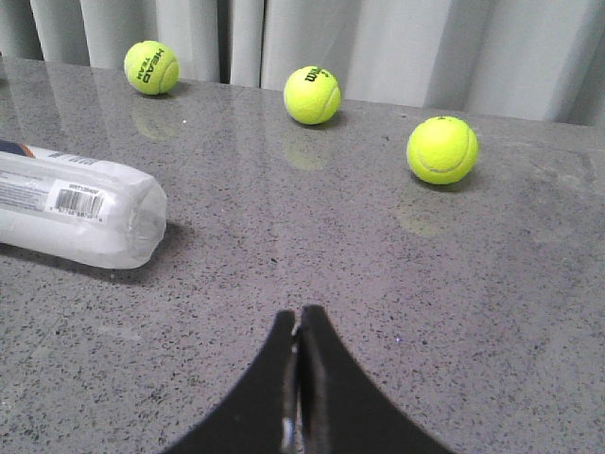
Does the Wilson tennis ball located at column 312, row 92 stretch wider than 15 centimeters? no
